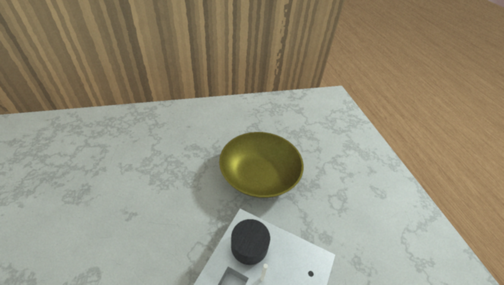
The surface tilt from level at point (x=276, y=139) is 61°.
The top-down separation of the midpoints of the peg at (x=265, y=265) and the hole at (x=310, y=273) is 5.8cm.
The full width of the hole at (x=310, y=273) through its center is 0.7cm.
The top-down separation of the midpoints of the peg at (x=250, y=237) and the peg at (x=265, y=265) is 4.1cm.
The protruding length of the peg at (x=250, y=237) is 2.5cm.
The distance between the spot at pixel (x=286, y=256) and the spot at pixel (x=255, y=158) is 17.7cm.
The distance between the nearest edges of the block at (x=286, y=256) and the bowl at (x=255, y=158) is 2.1cm.
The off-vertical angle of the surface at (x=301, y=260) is 90°.
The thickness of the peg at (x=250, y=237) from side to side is 4.6cm.
